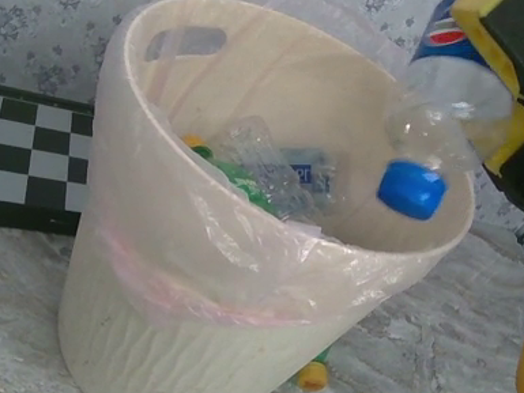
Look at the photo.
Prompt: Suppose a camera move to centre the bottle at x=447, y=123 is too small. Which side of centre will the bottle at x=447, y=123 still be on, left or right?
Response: Right

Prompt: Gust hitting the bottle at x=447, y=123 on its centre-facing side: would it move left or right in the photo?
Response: Right

